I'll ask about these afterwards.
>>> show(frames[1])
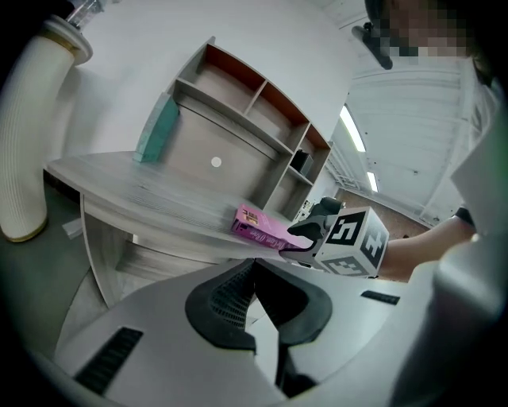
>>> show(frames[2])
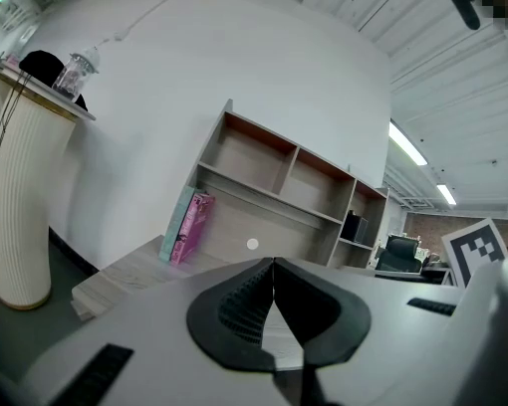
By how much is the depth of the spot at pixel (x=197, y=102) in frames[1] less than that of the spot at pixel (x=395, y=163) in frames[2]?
81 in
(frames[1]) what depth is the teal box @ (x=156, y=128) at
12 in
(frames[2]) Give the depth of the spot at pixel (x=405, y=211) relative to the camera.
163 in
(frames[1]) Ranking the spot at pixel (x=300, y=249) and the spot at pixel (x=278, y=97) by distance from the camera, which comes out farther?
The spot at pixel (x=278, y=97)
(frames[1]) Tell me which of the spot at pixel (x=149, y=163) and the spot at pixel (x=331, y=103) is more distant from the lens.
The spot at pixel (x=331, y=103)
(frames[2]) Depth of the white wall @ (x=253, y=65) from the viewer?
24 in
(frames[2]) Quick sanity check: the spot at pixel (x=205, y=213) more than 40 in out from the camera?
No
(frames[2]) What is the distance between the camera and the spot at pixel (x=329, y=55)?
26 in
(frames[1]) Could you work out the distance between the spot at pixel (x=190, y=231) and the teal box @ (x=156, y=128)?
16 in
